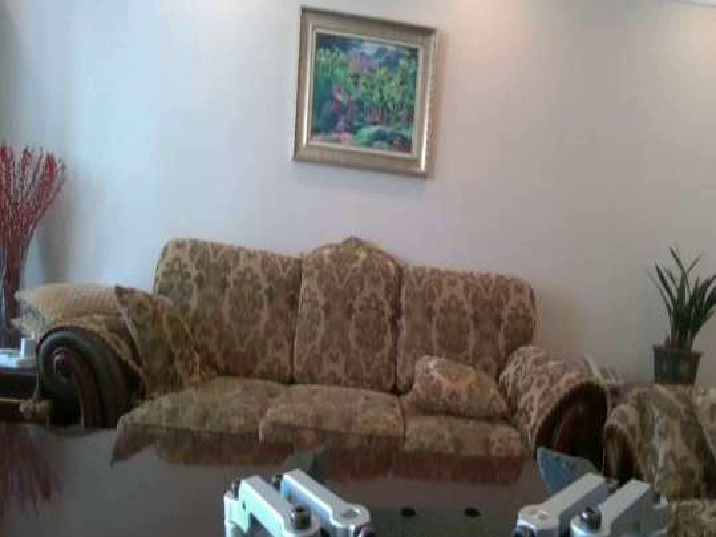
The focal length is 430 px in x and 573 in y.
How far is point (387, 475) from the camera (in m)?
1.136
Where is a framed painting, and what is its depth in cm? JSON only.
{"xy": [364, 67], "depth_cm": 249.0}
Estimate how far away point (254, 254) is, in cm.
227.2
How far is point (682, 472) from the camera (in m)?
1.400
